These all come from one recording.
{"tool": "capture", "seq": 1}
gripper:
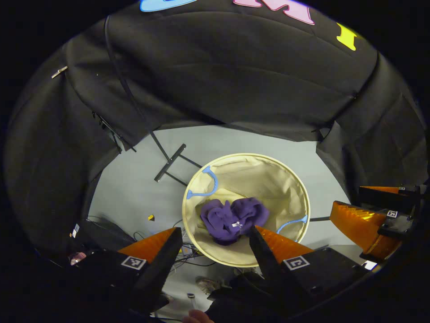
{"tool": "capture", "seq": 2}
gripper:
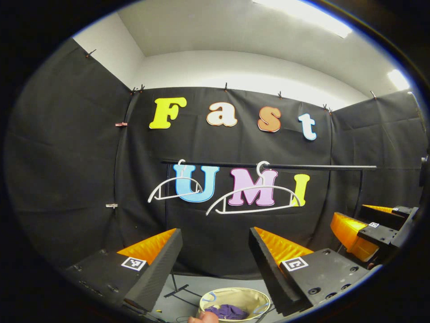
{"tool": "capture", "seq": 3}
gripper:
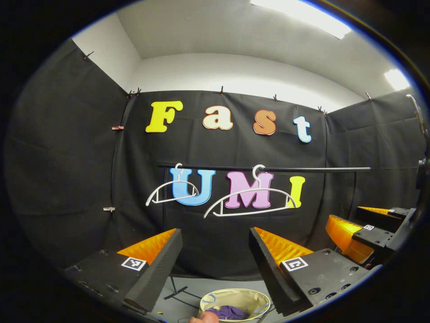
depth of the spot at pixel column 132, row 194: 94.1 cm.
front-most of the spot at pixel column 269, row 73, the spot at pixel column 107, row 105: The spot at pixel column 107, row 105.
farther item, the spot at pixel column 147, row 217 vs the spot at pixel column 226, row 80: The spot at pixel column 226, row 80.
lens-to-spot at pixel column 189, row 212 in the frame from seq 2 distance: 89.5 cm.
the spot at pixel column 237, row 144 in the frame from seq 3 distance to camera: 98.2 cm.
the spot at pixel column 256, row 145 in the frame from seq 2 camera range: 95.5 cm.
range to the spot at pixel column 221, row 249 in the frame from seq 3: 82.9 cm.
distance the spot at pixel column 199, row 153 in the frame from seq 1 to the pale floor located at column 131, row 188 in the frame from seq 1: 49.4 cm.
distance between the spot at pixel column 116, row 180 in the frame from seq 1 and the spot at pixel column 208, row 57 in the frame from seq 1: 92.3 cm.
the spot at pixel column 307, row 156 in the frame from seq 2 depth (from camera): 91.3 cm.
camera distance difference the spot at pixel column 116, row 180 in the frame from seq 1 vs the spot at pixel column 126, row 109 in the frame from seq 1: 12.2 cm.
